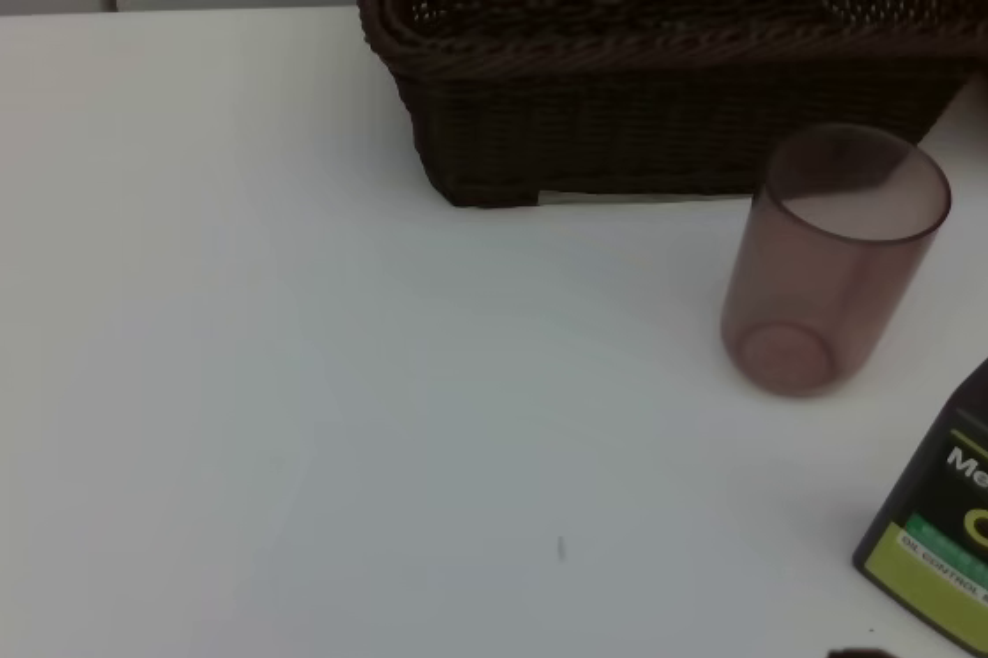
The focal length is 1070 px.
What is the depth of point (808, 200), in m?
0.440
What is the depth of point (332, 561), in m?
0.425
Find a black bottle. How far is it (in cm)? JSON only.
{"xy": [937, 547], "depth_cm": 37.8}
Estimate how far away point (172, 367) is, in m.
0.493
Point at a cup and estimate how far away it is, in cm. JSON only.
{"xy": [828, 265], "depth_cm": 41.5}
